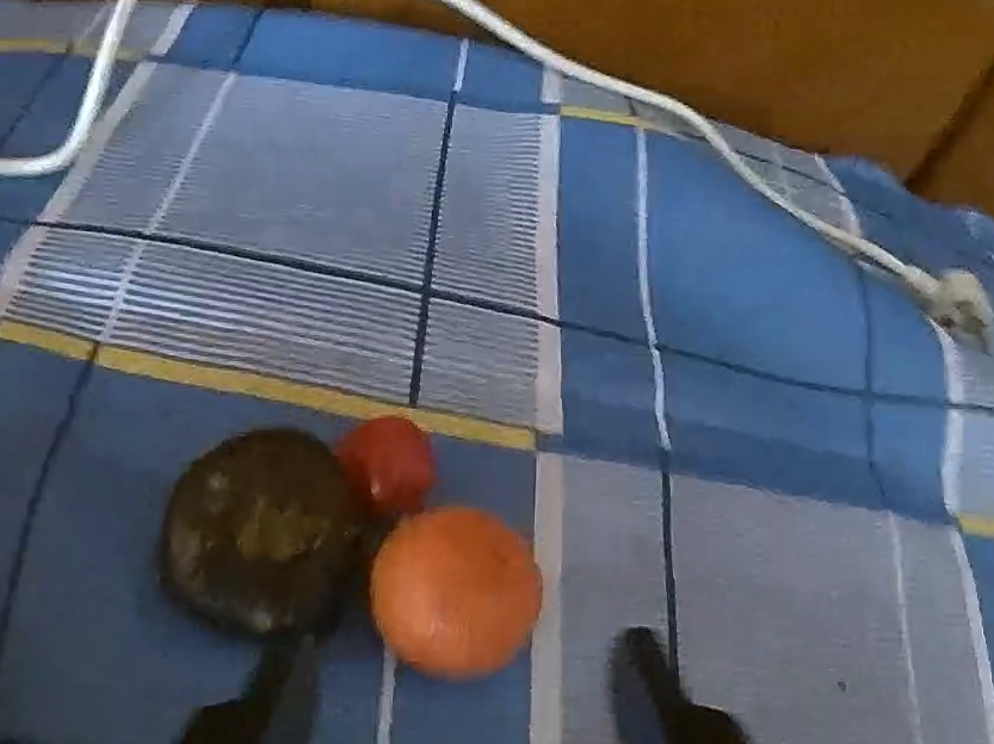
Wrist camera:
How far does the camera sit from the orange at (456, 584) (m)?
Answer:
0.153
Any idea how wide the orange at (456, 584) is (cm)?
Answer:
3.7
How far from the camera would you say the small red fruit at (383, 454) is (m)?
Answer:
0.178
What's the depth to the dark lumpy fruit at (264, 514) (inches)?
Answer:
6.2
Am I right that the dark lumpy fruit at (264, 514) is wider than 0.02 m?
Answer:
Yes.
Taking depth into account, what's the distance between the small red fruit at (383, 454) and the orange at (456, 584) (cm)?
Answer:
4.1
